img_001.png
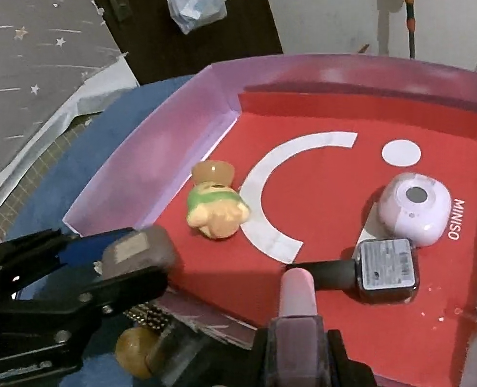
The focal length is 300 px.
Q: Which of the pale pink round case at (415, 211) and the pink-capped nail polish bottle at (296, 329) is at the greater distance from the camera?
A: The pale pink round case.
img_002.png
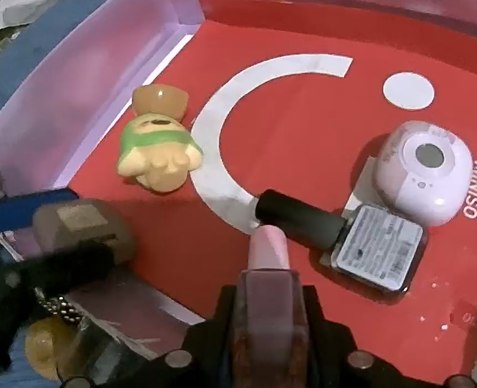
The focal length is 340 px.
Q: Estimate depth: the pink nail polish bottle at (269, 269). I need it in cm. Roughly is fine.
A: About 10 cm.
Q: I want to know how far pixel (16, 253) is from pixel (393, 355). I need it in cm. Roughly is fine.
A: About 19 cm.
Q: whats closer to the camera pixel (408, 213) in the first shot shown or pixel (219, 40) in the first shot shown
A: Pixel (408, 213) in the first shot shown.
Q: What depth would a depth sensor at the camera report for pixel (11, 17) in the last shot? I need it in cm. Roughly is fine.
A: About 57 cm.
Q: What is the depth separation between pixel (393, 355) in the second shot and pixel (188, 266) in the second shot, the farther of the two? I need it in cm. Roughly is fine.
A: About 5 cm.
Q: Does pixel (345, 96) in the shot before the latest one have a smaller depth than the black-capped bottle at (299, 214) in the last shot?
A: No.
